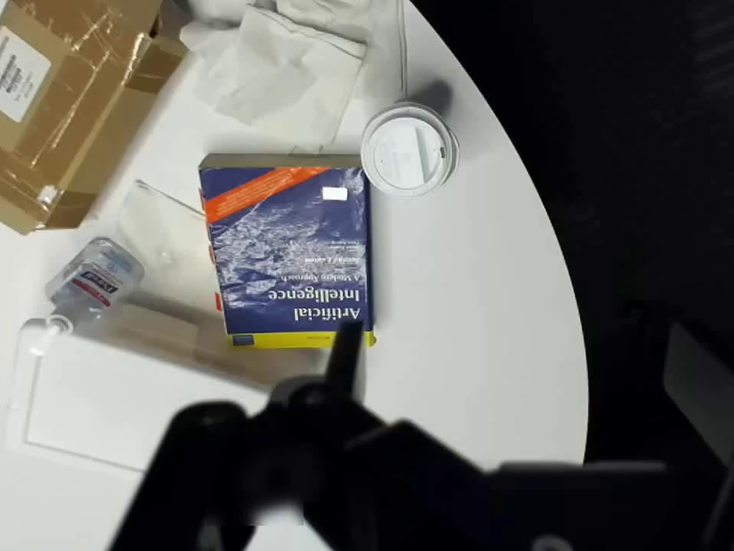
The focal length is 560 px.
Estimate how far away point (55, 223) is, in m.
0.621
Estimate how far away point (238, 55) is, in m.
0.558
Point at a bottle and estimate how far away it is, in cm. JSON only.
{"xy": [100, 276], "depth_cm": 64.3}
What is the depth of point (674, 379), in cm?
15.5
